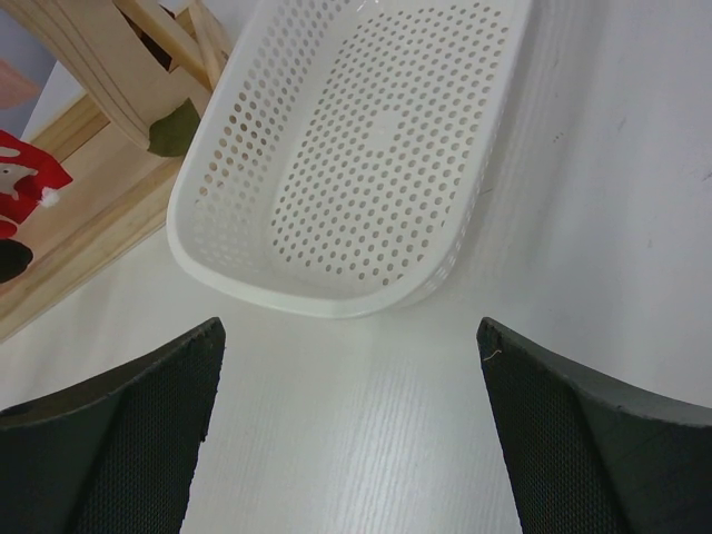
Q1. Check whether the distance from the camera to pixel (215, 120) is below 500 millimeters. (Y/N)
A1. Y

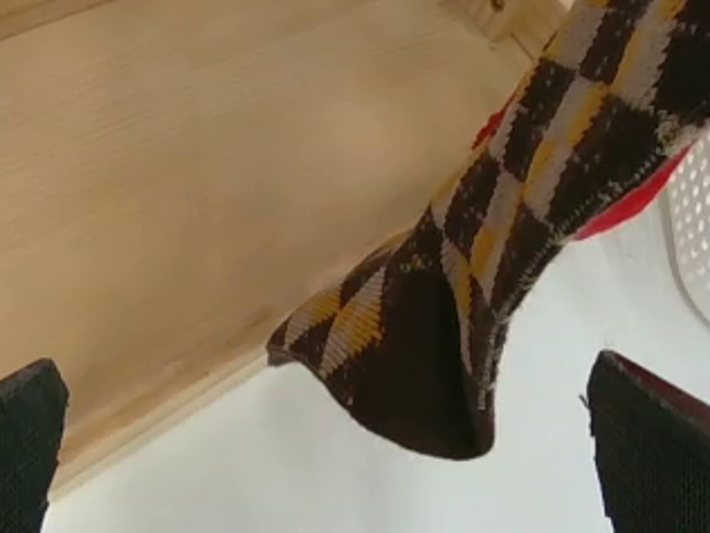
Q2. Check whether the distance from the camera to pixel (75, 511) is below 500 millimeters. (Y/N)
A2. Y

